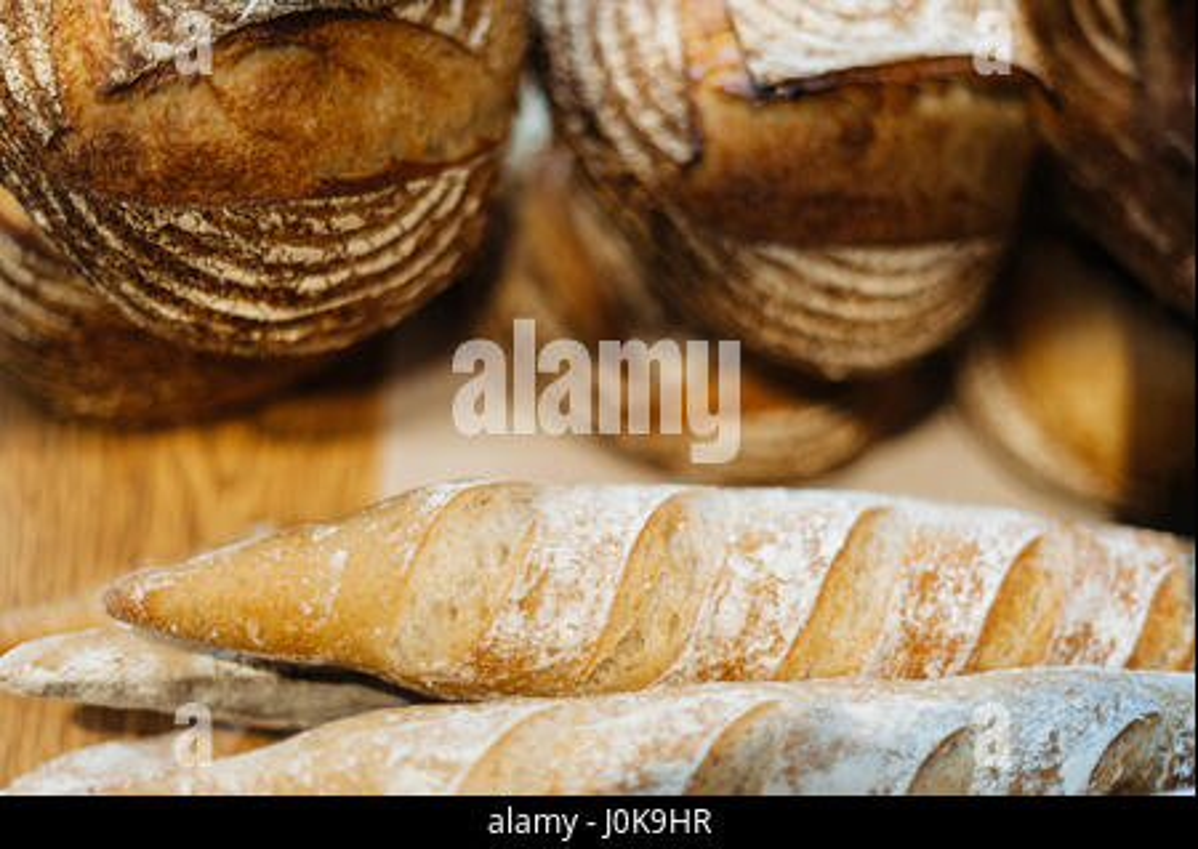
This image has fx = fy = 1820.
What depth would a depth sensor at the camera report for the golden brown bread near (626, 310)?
It's about 71.5 cm away.
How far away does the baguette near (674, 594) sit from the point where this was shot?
59.7 cm from the camera.
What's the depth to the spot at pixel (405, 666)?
I'd say 58.4 cm.
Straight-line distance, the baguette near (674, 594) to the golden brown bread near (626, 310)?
Best guess: 15.6 cm.
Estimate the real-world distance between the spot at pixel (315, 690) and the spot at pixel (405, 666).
It comes to 5.0 cm.
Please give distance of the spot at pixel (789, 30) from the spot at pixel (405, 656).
About 25.0 cm.
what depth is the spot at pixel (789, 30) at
62.6 cm, roughly.
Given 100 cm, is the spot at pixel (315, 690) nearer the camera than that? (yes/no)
Yes
